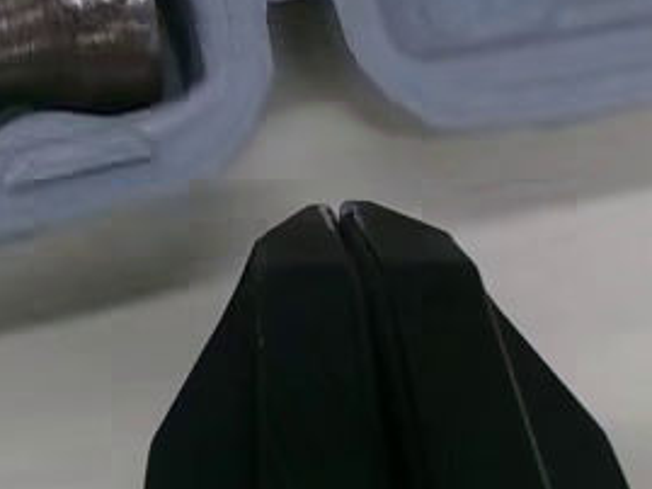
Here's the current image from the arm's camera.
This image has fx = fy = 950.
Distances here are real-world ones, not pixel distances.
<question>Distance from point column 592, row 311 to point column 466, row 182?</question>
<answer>approx. 23 mm</answer>
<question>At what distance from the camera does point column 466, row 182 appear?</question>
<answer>approx. 123 mm</answer>
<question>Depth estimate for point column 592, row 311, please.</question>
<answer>approx. 125 mm</answer>
